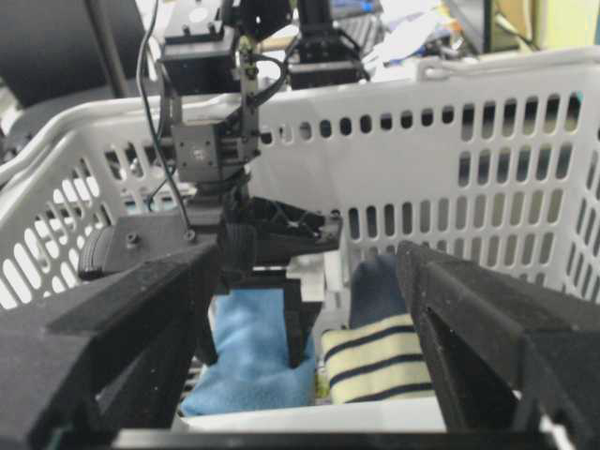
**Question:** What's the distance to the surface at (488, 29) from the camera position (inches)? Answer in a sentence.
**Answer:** The z-distance from the camera to the surface at (488, 29) is 42.0 inches.

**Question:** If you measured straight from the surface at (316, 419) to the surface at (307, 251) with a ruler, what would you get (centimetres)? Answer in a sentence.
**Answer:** The straight-line distance between the surface at (316, 419) and the surface at (307, 251) is 16.0 centimetres.

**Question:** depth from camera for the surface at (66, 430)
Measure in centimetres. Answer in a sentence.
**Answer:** From the viewpoint of this photo, the surface at (66, 430) is 7.9 centimetres away.

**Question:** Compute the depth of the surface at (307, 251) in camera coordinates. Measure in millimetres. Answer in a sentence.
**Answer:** From where the picture was taken, the surface at (307, 251) is about 370 millimetres away.

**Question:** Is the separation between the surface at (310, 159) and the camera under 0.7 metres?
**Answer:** yes

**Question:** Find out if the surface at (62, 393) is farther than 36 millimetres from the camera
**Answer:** yes

